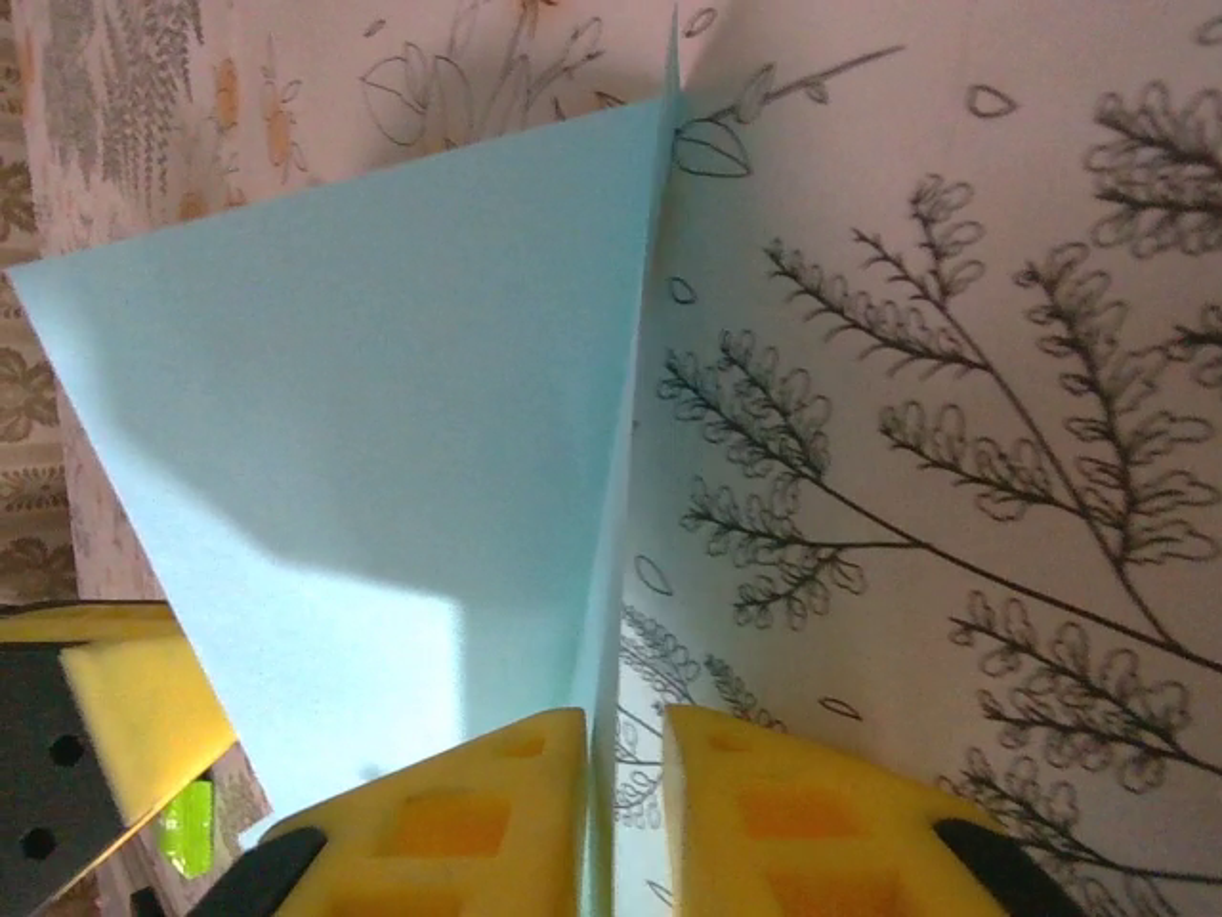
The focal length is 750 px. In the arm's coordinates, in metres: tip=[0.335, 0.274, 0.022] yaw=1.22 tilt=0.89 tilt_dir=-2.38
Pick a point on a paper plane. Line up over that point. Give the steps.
Paper plane: at (382, 421)
Spot straight below the gripper: (626, 742)
Gap right in the image ≈ -0.023 m
Gap up in the image ≈ 0.040 m
Image right, in the arm's axes = (cos(yaw), sin(yaw)) = (cos(1.22), sin(1.22)) = (0.344, 0.939)
Image up, in the arm's axes = (-sin(yaw), cos(yaw)) = (-0.939, 0.344)
Move = gap right × image right + gap up × image up = -0.023 × (0.344, 0.939) + 0.040 × (-0.939, 0.344) = (-0.045, -0.008) m
New position = tip + move = (0.335, 0.274) + (-0.045, -0.008) = (0.290, 0.266) m
Length of the move = √((-0.045)² + (-0.008)²) = 0.046 m
Lined up before the move (within 0.02 m)? 0.046 ≥ 0.02, so no
